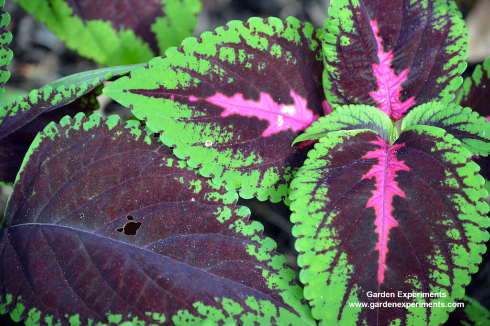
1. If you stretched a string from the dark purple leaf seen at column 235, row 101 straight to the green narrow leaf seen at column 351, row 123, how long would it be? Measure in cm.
4.0 cm.
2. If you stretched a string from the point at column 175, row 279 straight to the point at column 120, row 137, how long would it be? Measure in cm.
5.0 cm.
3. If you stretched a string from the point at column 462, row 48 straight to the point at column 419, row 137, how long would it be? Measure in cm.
3.6 cm.
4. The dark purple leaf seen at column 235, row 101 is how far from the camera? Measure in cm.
18.2 cm.
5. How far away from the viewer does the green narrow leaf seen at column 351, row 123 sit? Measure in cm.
18.5 cm.
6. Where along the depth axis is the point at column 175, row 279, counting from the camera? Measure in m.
0.169 m.
